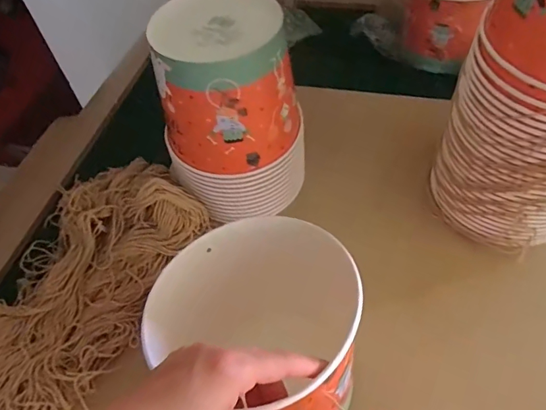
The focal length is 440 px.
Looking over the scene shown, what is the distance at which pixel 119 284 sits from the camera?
468mm

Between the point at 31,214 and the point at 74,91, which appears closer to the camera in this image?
the point at 31,214

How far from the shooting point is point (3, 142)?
1.296 m

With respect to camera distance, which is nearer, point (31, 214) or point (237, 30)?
point (237, 30)

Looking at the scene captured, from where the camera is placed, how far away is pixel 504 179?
1.388 feet

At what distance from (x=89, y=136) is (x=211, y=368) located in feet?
1.702

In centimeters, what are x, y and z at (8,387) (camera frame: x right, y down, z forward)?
(-25.3, 17.5, 42.5)

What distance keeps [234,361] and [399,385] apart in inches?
10.84

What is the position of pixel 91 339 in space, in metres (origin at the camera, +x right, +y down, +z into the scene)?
(-0.183, 0.135, 0.447)

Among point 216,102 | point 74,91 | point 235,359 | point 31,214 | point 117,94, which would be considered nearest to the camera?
point 235,359

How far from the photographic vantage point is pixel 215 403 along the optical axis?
0.236 meters

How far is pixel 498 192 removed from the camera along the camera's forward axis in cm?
43.6

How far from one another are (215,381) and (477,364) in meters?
0.320

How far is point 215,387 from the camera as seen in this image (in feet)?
0.780

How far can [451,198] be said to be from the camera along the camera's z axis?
0.503 metres

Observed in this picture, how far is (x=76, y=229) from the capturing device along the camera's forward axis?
488 millimetres

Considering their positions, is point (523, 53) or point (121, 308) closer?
point (523, 53)

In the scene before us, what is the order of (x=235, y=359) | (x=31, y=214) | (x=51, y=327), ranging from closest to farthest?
(x=235, y=359) < (x=51, y=327) < (x=31, y=214)

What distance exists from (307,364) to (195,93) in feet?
0.840

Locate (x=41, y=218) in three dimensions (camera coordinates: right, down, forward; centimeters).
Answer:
(-30.0, 1.7, 56.7)

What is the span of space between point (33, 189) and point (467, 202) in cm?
56.0

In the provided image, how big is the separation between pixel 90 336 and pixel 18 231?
210 millimetres

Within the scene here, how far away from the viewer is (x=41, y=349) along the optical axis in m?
0.437
